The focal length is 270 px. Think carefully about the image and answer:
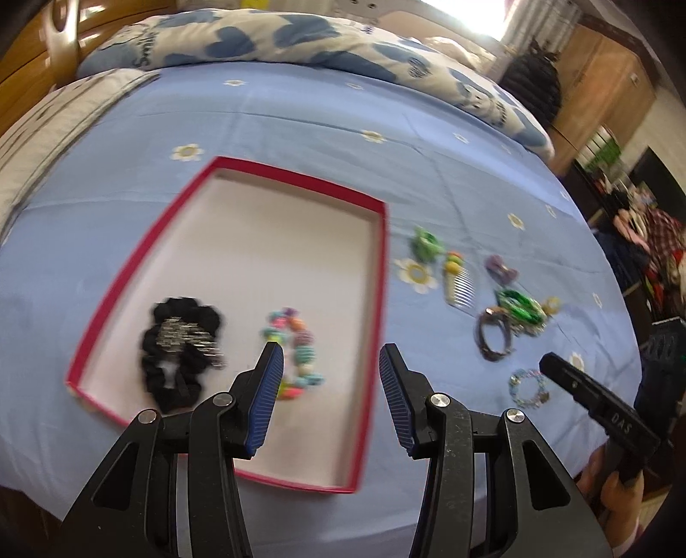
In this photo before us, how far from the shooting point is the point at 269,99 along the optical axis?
1.401ft

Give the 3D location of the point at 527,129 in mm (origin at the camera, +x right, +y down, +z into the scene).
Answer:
(831, -667, 827)

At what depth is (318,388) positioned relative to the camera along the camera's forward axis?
18.7 centimetres

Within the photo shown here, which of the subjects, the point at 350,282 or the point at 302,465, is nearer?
the point at 302,465

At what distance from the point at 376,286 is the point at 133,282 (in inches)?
8.63

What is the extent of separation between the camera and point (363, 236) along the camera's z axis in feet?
0.958

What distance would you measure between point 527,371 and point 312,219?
31.7 cm

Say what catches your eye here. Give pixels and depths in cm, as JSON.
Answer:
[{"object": "black scrunchie", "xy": [180, 348], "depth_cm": 15.4}, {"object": "blue bedsheet", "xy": [300, 111], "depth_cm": 42.4}, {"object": "shallow red-rimmed box", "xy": [378, 266], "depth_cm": 25.6}]

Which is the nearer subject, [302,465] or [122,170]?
[302,465]

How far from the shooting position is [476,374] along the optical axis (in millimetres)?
233

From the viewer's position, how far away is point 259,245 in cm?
24.5

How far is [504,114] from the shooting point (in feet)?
2.533

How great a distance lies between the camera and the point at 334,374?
197mm

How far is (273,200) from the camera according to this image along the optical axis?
0.284 metres

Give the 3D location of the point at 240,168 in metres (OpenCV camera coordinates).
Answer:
(-0.121, -0.133, 0.283)

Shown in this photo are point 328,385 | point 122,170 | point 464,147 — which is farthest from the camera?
point 464,147

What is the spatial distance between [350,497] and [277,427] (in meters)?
0.076

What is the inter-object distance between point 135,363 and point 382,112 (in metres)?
0.639
